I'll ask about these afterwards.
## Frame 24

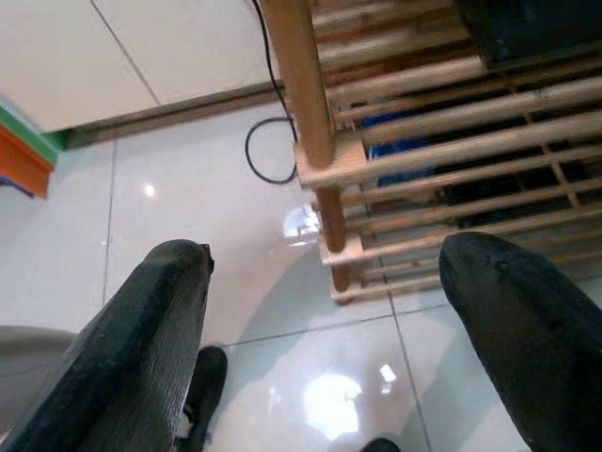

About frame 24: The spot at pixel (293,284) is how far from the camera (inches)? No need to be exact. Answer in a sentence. Looking through the camera, the spot at pixel (293,284) is about 29 inches away.
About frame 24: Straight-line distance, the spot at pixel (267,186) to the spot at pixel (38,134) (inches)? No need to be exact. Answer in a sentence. From the spot at pixel (267,186) to the spot at pixel (38,134) it is 23 inches.
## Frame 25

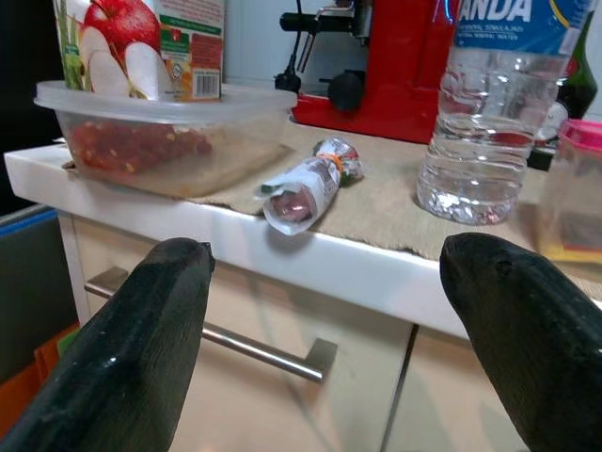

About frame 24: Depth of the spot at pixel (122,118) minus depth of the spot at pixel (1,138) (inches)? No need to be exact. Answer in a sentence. The distance from the camera to the spot at pixel (122,118) exceeds that to the spot at pixel (1,138) by 6 inches.
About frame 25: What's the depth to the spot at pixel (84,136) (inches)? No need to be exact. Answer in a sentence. The camera's distance to the spot at pixel (84,136) comes out to 9 inches.
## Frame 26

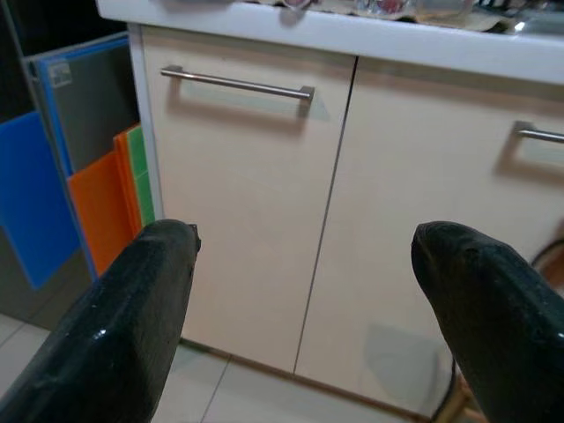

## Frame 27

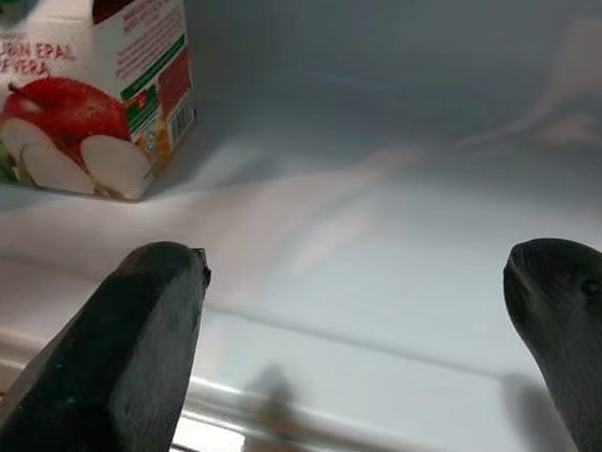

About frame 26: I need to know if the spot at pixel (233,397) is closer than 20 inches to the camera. no
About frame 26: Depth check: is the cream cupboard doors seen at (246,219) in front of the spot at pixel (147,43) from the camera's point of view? no
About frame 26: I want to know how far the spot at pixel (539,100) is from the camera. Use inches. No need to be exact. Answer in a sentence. From the lens, the spot at pixel (539,100) is about 15 inches away.
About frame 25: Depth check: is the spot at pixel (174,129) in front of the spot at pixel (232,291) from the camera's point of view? yes
